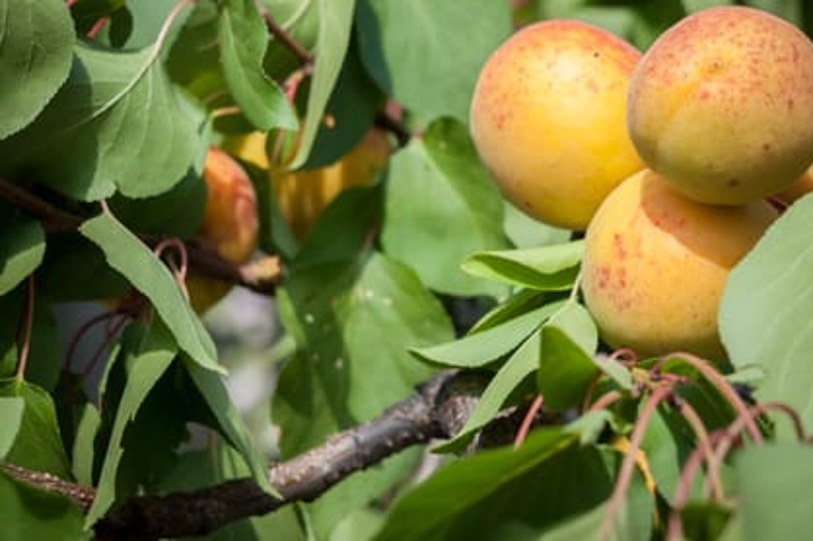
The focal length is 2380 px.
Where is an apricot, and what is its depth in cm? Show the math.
Position in the image: (557, 119)
Edges: (553, 224), (559, 20)
Apparent size = √((559 - 553)² + (224 - 20)²) = 204 px
Physical size ≈ 4.5 cm
Depth = focal length × physical size / apparent size = 2380 × 4.5 / 204 = 52.5 cm
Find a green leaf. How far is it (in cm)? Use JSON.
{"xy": [331, 39], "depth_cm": 57.4}
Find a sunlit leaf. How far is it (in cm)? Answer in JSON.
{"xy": [430, 22], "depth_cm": 61.4}
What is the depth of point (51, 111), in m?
0.524
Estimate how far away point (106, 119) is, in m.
0.533
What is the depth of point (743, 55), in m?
0.472
